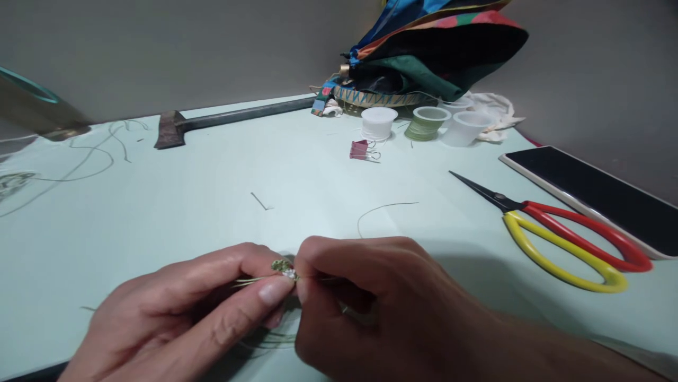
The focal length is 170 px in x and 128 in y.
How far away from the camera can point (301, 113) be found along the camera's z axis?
0.317 meters

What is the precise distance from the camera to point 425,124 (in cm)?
23.0

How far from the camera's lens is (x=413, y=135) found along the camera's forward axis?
0.248m

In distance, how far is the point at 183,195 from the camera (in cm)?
20.2

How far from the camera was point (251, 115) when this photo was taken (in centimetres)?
30.7

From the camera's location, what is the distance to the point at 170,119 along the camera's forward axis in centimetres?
28.7

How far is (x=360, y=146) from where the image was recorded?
21.0cm

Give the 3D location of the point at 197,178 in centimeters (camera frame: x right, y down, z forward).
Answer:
(-17.5, -2.2, 21.9)

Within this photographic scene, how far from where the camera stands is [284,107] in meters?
0.317

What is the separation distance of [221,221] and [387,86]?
1.053ft

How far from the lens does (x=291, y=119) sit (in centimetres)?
30.6

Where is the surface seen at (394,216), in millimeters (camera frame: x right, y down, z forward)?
(65, 36, 171)

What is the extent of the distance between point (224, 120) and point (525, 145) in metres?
0.481

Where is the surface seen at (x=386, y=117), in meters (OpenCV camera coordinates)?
(0.075, -0.131, 0.226)
